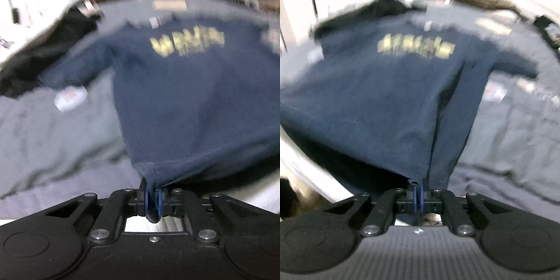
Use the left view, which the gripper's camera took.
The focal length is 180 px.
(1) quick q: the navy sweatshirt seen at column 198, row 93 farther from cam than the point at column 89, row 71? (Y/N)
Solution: N.
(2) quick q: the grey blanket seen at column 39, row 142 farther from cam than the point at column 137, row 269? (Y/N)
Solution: Y.
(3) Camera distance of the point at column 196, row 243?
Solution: Estimated at 5.6 centimeters.
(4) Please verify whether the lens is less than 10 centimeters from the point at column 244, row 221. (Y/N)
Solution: Y.
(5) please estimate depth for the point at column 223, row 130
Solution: Its depth is about 22.1 centimeters.
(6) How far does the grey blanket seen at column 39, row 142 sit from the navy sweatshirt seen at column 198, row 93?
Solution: I get 27.8 centimeters.
